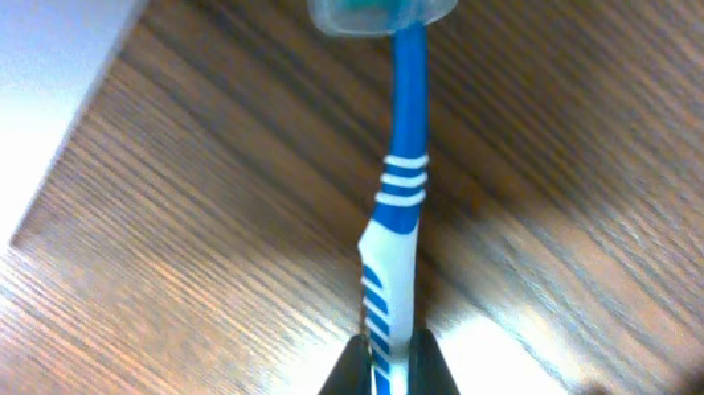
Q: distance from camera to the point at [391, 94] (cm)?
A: The camera is 8.9 centimetres from the point at [391, 94].
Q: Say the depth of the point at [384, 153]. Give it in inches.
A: It's about 3.6 inches away.
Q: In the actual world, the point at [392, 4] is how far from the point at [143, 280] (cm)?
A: roughly 8.5 centimetres
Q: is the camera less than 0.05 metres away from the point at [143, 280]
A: nope
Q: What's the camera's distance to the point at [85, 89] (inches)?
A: Roughly 3.8 inches from the viewpoint.
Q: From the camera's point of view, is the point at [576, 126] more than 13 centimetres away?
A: nope
